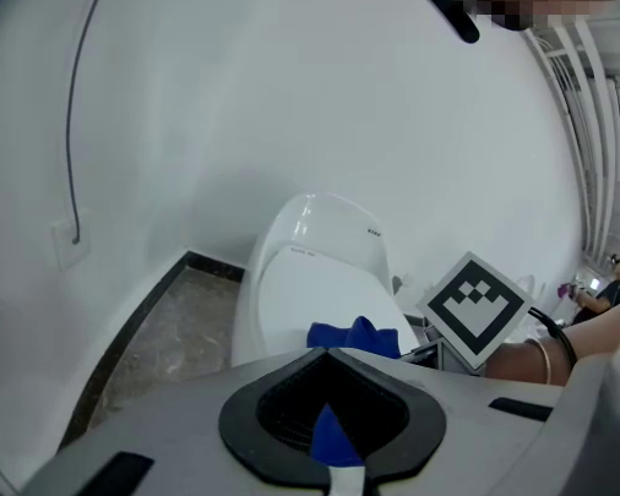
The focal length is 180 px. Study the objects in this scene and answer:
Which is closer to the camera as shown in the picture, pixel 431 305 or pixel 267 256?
pixel 431 305

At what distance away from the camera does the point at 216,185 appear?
749 millimetres

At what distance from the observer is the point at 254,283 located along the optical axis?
34.0 cm

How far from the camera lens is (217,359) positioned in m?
0.550

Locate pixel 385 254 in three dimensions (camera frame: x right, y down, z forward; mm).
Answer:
(253, 19, 591)

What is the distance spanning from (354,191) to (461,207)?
71.6 centimetres

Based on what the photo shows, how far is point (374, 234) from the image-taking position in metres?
0.589

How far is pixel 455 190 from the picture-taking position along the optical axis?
34.35 inches

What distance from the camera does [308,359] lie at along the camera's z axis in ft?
0.297

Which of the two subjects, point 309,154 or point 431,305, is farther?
point 309,154

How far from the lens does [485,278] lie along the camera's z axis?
0.099 meters

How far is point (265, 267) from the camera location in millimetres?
386

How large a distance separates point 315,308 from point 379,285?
0.275 m

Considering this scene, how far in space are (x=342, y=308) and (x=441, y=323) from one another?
0.274m

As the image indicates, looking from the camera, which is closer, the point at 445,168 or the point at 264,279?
the point at 264,279

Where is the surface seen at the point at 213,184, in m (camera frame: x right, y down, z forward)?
(-0.417, -0.279, 0.744)

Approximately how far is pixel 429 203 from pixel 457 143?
381 millimetres

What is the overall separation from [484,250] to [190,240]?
193.0cm

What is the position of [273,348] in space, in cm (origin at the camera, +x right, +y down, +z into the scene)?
(-5.1, 13.7, 23.1)

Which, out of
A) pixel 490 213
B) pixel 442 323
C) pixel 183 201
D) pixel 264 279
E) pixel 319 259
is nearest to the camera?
pixel 442 323

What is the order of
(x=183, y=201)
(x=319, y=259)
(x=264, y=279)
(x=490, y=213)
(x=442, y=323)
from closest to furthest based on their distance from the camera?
(x=442, y=323)
(x=264, y=279)
(x=319, y=259)
(x=183, y=201)
(x=490, y=213)

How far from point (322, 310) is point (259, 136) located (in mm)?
720

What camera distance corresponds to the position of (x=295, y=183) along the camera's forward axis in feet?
2.581
